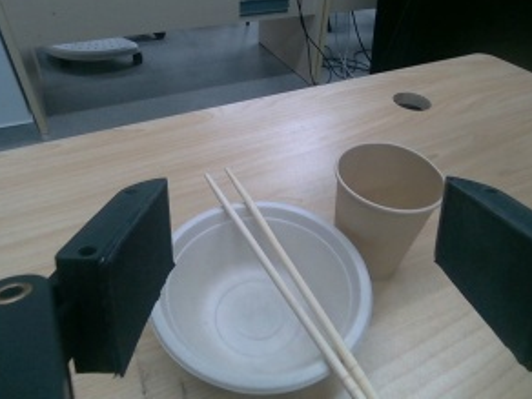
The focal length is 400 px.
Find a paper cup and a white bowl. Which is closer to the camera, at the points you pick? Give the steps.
Paper cup: pixel (388, 179), depth ≈ 30.2 cm
White bowl: pixel (234, 336), depth ≈ 25.4 cm
Comparison: 25.4 < 30.2
Closer to the camera: white bowl
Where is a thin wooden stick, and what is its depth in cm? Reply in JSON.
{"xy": [319, 339], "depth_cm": 20.3}
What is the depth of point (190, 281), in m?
0.261
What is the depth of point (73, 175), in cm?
37.1
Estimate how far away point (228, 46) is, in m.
2.203
